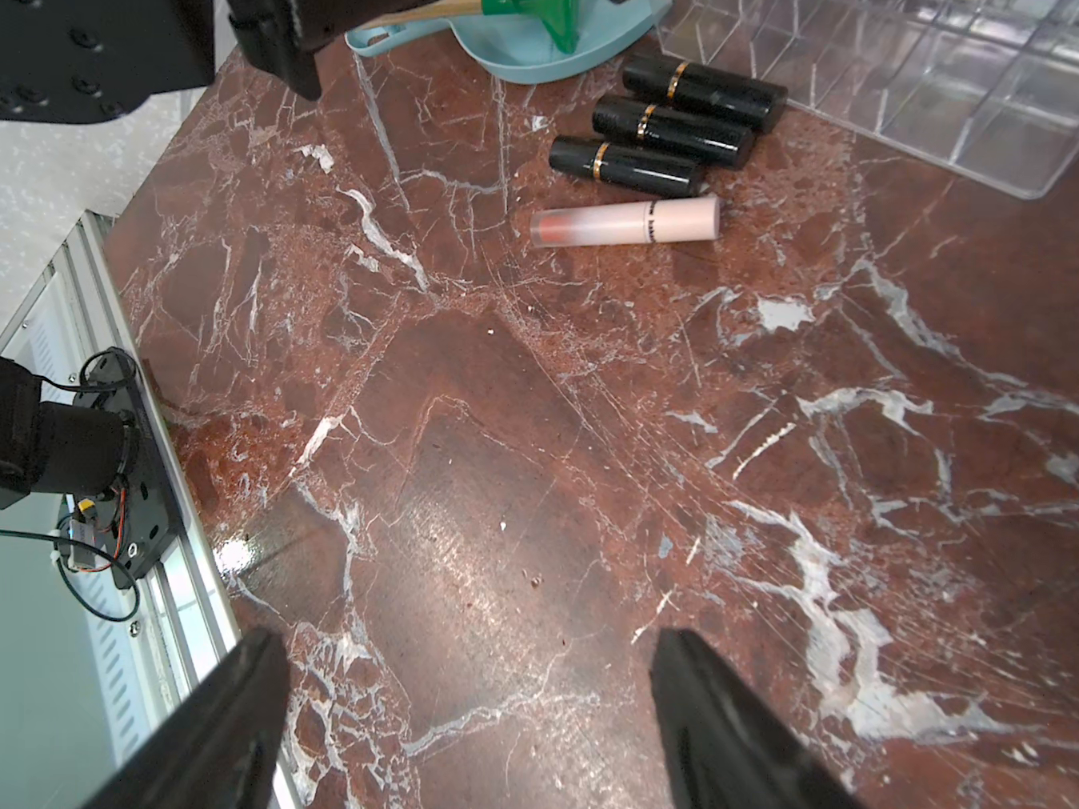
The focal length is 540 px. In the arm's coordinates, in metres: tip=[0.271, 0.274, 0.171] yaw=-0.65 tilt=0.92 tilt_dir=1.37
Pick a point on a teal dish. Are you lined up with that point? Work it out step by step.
Teal dish: at (622, 37)
Going straight down, the gripper lands at: (660, 589)
Error right in the image ≈ 0.011 m, ignoring height (the point only appears left of the landing spot because of the viewpoint)
Error up in the image ≈ 0.266 m
Image right, in the arm's axes = (cos(yaw), sin(yaw)) = (cos(-0.65), sin(-0.65)) = (0.796, -0.605)
Image up, in the arm's axes = (-sin(yaw), cos(yaw)) = (0.605, 0.796)
Move = error right × image right + error up × image up = 0.011 × (0.796, -0.605) + 0.266 × (0.605, 0.796) = (0.170, 0.205) m
Goal = tip + move = (0.271, 0.274) + (0.170, 0.205) = (0.441, 0.479) m
Length of the move = √(0.170² + 0.205²) = 0.266 m
Lined up (within 0.02 m)? 0.266 ≥ 0.02, so no
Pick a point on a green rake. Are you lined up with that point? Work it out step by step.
Green rake: at (548, 3)
Going straight down, the gripper lands at: (660, 589)
Error right in the image ≈ -0.029 m
Error up in the image ≈ 0.308 m
Image right, in the arm's axes = (cos(yaw), sin(yaw)) = (cos(-0.65), sin(-0.65)) = (0.796, -0.605)
Image up, in the arm's axes = (-sin(yaw), cos(yaw)) = (0.605, 0.796)
Move = error right × image right + error up × image up = -0.029 × (0.796, -0.605) + 0.308 × (0.605, 0.796) = (0.163, 0.263) m
Goal = tip + move = (0.271, 0.274) + (0.163, 0.263) = (0.434, 0.537) m
Length of the move = √(0.163² + 0.263²) = 0.309 m
Lined up (within 0.02 m)? 0.309 ≥ 0.02, so no
